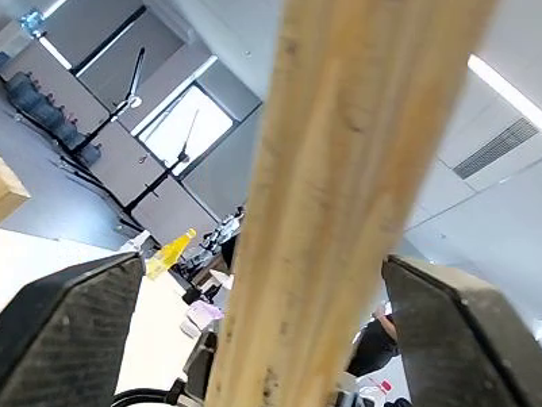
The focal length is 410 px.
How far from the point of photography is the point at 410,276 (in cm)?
8.4

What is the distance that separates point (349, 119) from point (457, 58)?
25 millimetres

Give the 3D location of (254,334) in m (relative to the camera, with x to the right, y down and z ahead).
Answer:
(-0.005, 0.038, 0.115)

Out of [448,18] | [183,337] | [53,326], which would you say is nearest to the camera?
[53,326]

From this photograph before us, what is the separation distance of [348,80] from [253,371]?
3.30 inches

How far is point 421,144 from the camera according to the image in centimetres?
9.5

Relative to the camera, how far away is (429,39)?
88 mm

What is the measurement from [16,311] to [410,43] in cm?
8.8

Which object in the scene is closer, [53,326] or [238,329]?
[53,326]

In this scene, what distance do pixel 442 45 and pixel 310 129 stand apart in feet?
0.10

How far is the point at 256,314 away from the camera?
4.43 inches

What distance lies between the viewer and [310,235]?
102 mm

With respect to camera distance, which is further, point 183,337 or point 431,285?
point 183,337

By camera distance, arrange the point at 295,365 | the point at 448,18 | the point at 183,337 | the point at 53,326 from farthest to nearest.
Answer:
the point at 183,337, the point at 295,365, the point at 448,18, the point at 53,326

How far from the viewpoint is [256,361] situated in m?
0.12

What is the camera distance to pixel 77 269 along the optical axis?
0.08 m

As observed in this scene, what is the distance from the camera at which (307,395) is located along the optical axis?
116 mm

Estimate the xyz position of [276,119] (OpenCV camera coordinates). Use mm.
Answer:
(1, -19, 97)

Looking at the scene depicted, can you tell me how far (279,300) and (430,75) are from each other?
0.07m

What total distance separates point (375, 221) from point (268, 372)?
5.6 centimetres

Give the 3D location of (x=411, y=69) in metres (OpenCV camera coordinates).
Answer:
(0.030, -0.028, 0.090)

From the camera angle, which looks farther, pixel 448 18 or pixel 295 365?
pixel 295 365

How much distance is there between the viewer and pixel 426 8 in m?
0.08
